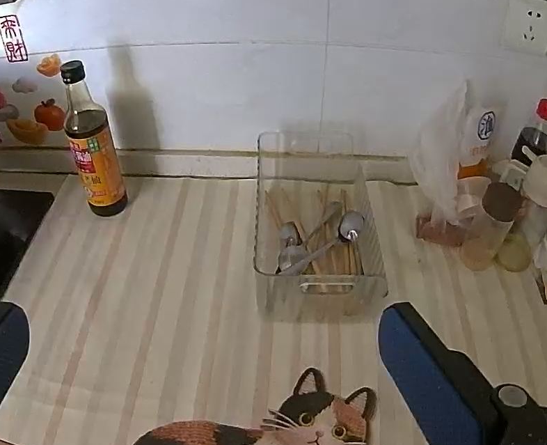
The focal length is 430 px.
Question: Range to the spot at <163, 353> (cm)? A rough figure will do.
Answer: roughly 48 cm

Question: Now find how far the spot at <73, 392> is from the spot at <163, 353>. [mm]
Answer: roughly 118 mm

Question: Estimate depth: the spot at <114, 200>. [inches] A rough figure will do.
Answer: roughly 24 in

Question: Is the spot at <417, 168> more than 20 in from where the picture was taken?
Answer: yes

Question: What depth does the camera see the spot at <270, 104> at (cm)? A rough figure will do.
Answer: roughly 61 cm

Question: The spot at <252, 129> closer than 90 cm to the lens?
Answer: yes

